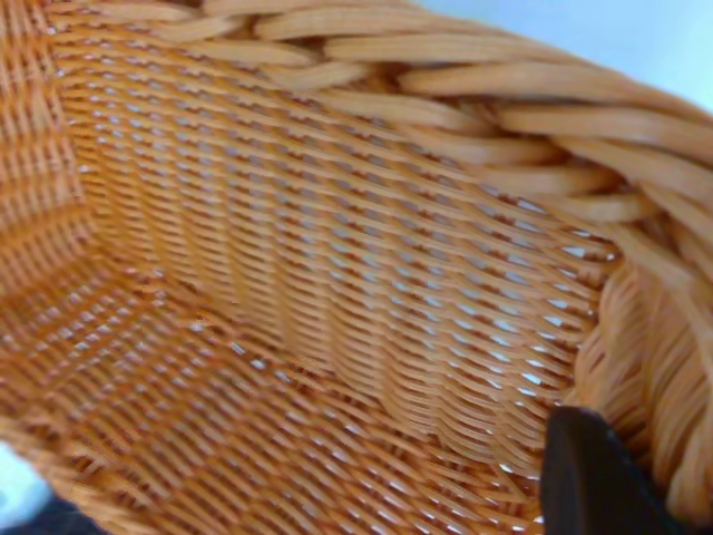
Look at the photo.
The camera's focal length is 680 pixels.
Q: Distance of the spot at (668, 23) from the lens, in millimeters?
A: 183 mm
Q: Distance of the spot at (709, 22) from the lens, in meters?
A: 0.179 m
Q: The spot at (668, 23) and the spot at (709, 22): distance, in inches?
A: 0.4 in
